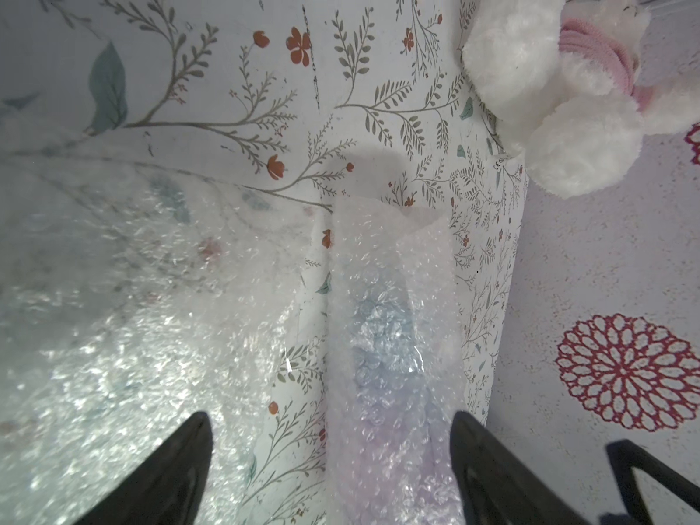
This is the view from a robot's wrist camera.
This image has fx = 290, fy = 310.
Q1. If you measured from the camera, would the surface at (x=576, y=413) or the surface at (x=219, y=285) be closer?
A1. The surface at (x=219, y=285).

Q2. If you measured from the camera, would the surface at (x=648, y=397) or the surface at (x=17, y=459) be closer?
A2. The surface at (x=17, y=459).

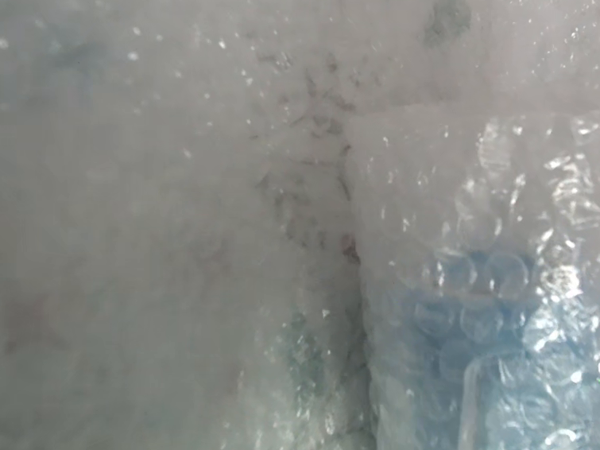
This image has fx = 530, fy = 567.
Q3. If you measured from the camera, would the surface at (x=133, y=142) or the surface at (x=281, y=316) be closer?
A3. The surface at (x=133, y=142).

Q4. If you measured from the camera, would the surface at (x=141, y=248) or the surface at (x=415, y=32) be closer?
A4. The surface at (x=141, y=248).

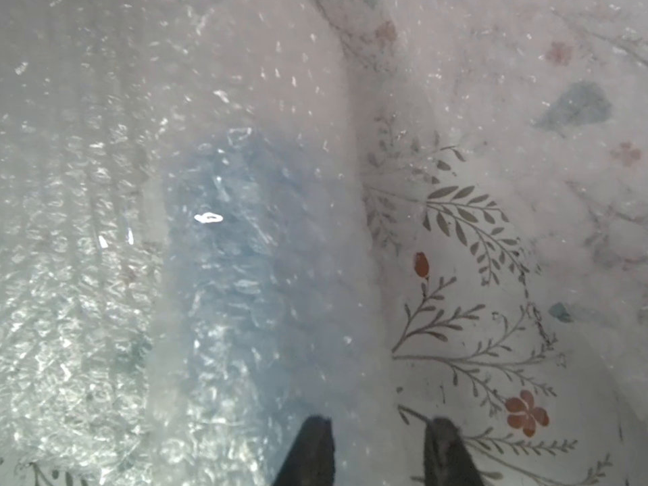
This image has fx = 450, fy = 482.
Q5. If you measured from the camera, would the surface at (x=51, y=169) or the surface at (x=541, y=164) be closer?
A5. The surface at (x=541, y=164).

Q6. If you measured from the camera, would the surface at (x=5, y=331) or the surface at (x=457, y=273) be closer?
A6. The surface at (x=457, y=273).

